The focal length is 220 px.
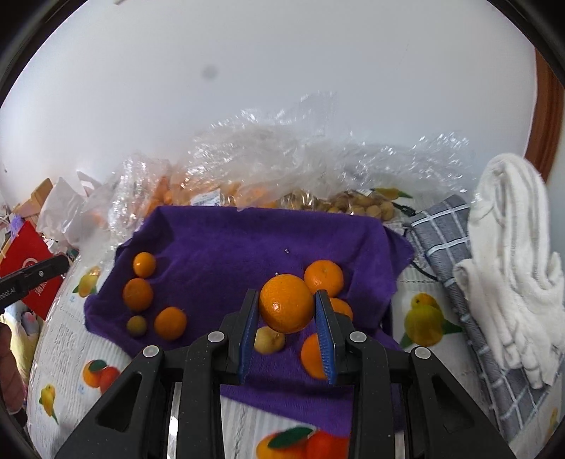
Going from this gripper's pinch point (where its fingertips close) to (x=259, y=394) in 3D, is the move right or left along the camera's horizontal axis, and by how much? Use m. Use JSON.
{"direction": "left", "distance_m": 0.025}

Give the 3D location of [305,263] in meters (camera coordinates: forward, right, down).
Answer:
(0.243, 0.021, 0.026)

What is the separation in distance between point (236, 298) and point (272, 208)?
124 millimetres

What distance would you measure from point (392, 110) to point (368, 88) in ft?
0.167

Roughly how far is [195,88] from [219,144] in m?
0.117

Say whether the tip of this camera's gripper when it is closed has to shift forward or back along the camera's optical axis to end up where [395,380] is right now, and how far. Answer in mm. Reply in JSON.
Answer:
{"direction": "back", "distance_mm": 67}

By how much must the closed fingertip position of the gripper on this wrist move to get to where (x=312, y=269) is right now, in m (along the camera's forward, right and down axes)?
(0.081, 0.024, -0.008)

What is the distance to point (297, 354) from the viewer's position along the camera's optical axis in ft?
0.574

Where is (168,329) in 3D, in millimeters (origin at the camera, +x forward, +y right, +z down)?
(175, -115, 87)

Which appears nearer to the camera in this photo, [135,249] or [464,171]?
[464,171]

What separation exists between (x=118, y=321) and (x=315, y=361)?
23.2 cm

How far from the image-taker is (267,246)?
0.882 ft

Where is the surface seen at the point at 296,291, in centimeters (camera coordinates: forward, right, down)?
(10.9, 0.5, 2.6)

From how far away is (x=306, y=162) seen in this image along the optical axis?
0.889 ft

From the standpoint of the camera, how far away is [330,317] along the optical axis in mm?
90

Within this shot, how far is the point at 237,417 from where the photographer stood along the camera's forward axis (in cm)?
13.9

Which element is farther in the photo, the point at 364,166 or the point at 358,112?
the point at 358,112

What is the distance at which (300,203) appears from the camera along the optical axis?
11.07 inches

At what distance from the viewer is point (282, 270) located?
0.241 m

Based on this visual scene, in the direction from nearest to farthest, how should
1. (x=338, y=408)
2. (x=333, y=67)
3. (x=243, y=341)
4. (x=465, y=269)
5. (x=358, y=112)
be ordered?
(x=243, y=341) → (x=338, y=408) → (x=465, y=269) → (x=333, y=67) → (x=358, y=112)

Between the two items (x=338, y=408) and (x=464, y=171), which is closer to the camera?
(x=338, y=408)

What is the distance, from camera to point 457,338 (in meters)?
0.161

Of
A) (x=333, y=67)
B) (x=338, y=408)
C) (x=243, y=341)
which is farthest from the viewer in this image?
(x=333, y=67)

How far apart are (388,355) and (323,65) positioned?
33.5cm

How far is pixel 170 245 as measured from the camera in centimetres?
28.4

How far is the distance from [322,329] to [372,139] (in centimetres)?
31.1

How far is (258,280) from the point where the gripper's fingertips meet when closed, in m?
0.111
